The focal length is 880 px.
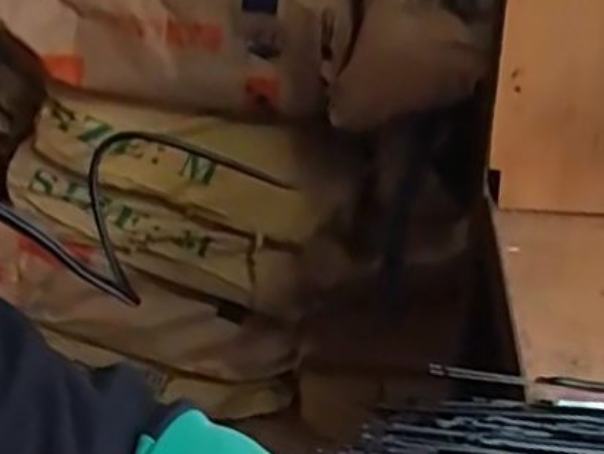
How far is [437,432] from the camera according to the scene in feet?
1.355

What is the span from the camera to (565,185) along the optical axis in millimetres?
686

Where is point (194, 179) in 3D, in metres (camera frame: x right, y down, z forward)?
(-0.142, -0.063, 1.180)

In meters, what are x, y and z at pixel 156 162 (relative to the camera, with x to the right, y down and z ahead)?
(-0.194, -0.087, 1.187)

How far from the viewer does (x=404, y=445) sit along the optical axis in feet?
1.314

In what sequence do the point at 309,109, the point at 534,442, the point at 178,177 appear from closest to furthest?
1. the point at 534,442
2. the point at 309,109
3. the point at 178,177

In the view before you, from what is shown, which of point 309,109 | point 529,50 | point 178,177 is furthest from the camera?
point 178,177

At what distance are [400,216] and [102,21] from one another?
0.458 m

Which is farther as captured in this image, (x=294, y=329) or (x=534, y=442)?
(x=294, y=329)

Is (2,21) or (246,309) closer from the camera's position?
(2,21)

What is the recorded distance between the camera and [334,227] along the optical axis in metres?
1.137

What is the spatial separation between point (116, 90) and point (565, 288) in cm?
67.5

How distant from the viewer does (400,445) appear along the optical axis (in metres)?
0.401

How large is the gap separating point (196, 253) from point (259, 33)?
0.362 metres

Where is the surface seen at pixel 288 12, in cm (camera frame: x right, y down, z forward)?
(-1.5, -24.8, 101.1)

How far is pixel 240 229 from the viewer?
1.195 m

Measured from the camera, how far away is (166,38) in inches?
41.91

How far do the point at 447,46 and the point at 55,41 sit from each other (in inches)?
18.71

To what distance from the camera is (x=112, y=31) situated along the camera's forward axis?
3.476 feet

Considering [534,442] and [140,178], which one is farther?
[140,178]

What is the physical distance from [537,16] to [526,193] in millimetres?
240

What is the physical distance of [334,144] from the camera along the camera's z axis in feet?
3.483

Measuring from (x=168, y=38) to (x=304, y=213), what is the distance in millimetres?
274
